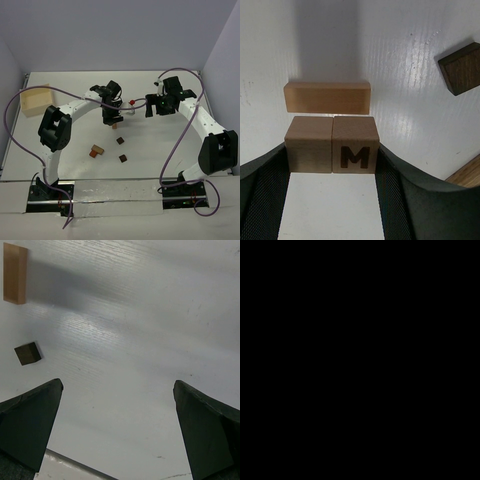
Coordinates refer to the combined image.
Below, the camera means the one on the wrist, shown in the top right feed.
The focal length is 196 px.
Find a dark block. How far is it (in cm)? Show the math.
Location: (465, 68)
Endpoints: (458, 50), (475, 86)
Size in the image = sqrt((475 - 458)**2 + (86 - 50)**2) = 40 px
Actual size ~ 3.2 cm
Depth = focal length * actual size / size in the image = 196 * 3.2 / 40 = 15.7 cm
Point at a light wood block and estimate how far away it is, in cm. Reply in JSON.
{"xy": [477, 170], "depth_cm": 19.9}
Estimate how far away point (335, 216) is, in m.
0.280
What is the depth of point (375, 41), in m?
0.156
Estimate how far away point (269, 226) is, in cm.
9.9
